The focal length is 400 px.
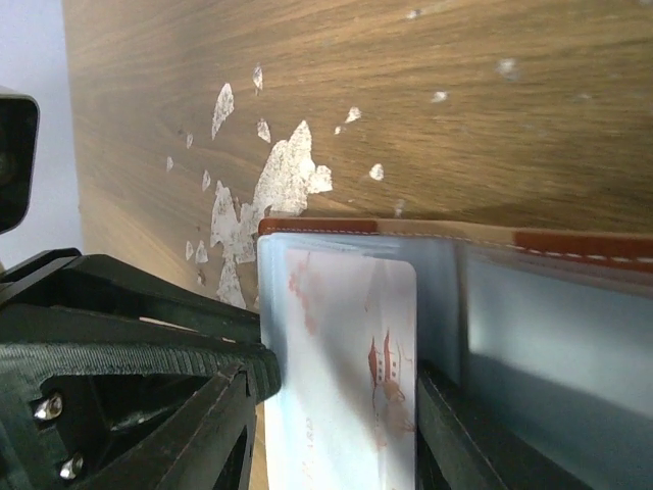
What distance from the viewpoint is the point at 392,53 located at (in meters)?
0.096

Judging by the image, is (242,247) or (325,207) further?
(242,247)

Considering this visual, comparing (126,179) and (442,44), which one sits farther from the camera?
(126,179)

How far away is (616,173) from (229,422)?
8.2cm

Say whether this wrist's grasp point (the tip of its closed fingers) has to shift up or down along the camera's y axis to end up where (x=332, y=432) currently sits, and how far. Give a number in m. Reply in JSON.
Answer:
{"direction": "down", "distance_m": 0.018}

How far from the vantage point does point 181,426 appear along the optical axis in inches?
2.51

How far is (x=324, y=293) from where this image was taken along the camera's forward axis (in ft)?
0.352

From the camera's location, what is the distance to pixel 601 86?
6.4 centimetres

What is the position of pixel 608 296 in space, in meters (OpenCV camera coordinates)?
(0.045, 0.008, 0.063)

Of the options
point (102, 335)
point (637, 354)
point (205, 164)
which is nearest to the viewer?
point (637, 354)

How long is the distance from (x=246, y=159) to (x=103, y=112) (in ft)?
0.850

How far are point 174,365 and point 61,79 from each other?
0.528 metres

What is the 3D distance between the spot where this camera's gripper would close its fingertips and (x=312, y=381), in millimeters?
20

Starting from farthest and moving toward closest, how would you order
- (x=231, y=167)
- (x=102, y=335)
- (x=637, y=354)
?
(x=231, y=167)
(x=102, y=335)
(x=637, y=354)

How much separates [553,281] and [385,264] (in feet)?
0.111

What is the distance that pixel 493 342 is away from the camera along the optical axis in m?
0.078

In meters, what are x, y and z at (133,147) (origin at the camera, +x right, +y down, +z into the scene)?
(-0.138, -0.070, 0.281)

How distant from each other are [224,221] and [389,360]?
0.113 m

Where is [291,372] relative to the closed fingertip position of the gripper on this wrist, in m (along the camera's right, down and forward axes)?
(-0.012, 0.006, 0.028)

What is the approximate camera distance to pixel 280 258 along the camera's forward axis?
125 mm

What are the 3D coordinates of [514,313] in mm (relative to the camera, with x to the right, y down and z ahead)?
(35, 13, 74)

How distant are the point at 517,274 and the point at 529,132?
0.026 meters

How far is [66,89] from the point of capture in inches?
19.33

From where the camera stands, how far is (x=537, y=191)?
0.243 ft

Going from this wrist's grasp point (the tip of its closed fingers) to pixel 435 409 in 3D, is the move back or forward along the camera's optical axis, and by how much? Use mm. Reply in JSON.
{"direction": "back", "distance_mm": 20}

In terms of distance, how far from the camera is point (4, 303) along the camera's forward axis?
0.112 metres

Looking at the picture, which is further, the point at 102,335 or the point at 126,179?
the point at 126,179
